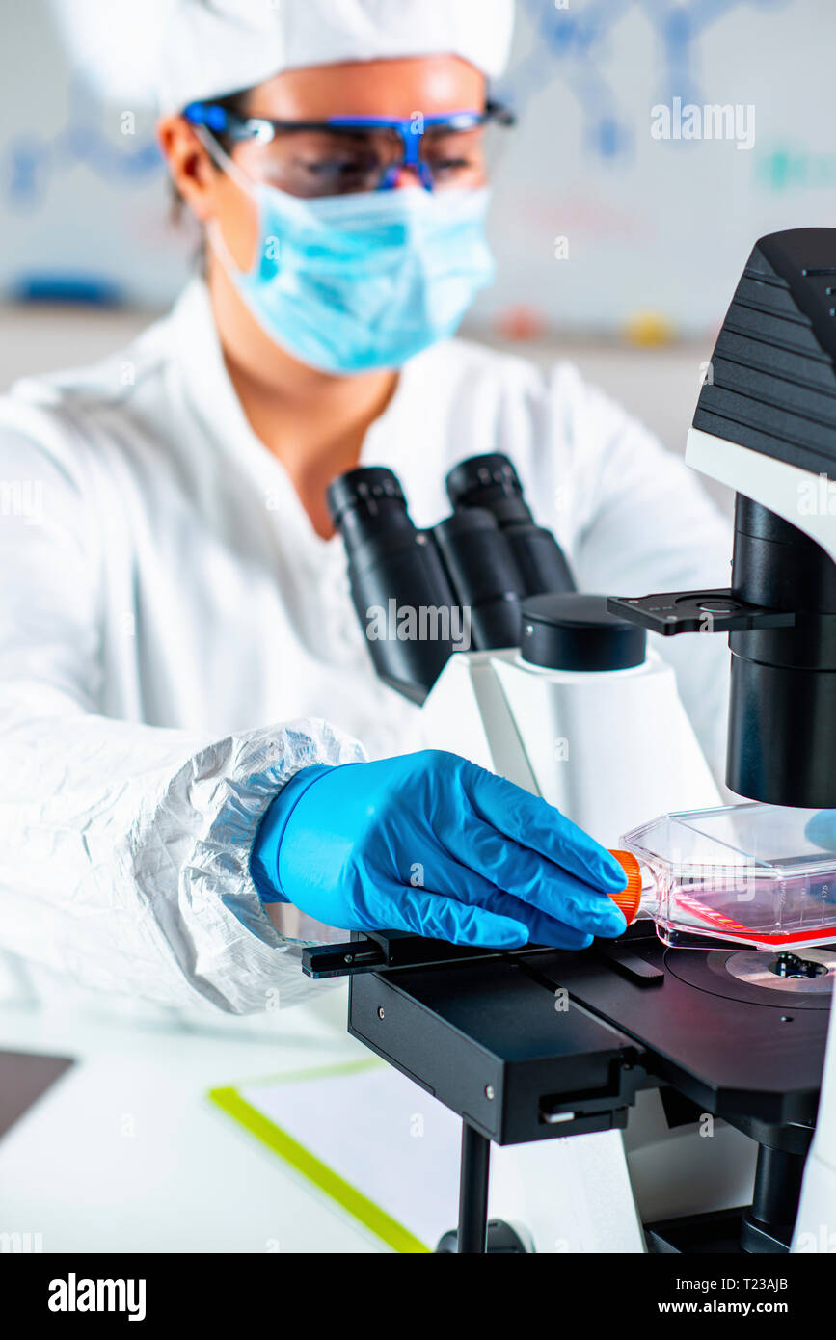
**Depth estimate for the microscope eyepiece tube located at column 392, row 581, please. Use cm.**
100.3

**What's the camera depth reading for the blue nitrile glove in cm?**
84.9

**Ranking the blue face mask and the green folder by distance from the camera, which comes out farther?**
blue face mask

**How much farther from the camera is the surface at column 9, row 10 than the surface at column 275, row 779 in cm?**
85.1

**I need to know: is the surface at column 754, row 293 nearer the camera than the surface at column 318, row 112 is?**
yes

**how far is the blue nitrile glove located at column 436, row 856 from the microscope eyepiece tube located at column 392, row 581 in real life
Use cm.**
19.6

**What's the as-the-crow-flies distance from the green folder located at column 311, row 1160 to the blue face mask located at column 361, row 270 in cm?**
59.7

